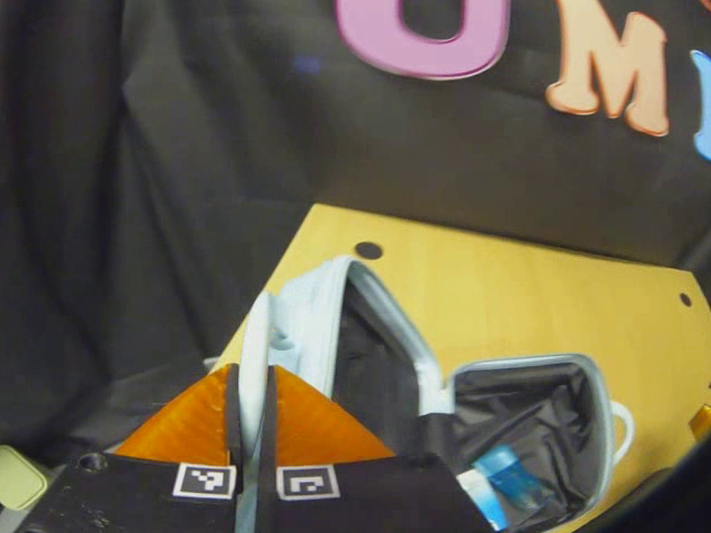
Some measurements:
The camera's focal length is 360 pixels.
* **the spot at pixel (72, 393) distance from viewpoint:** 60.3 centimeters
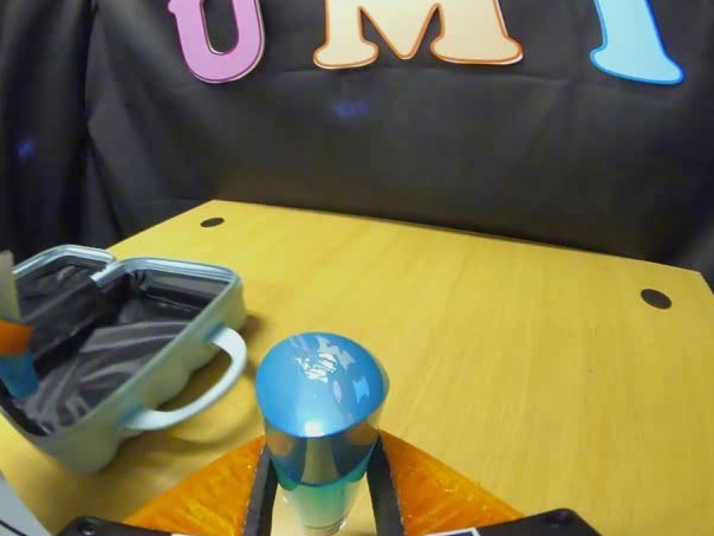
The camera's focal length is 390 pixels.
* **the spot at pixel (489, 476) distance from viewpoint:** 26.6 centimeters
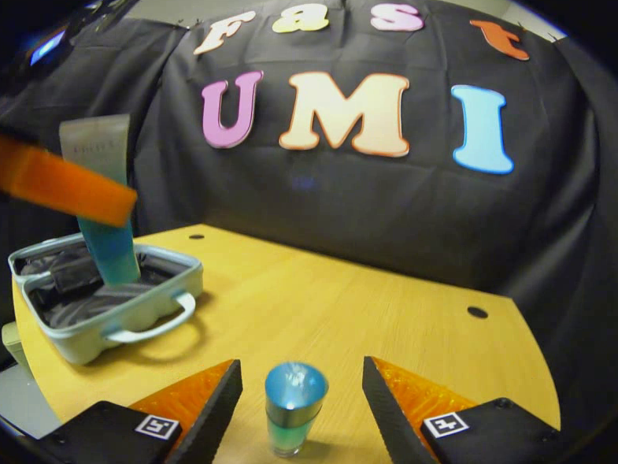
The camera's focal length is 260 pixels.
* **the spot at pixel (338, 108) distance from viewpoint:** 66.8 centimeters
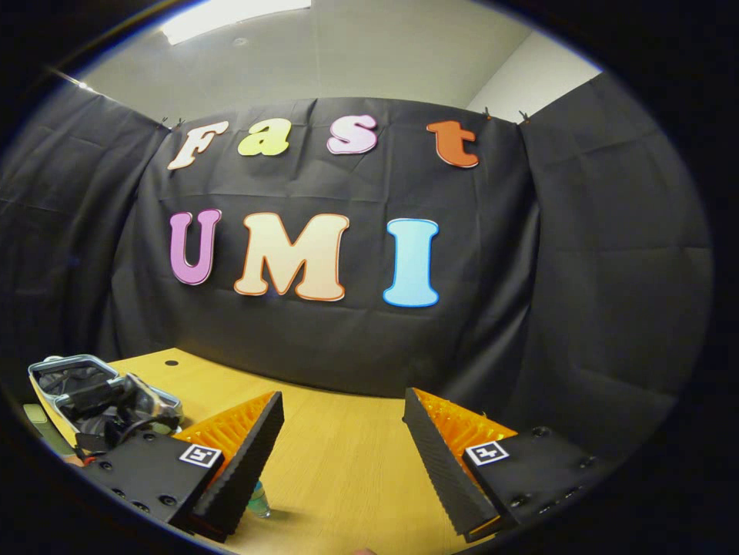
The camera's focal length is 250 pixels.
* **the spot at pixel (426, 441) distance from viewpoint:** 9.9 centimeters
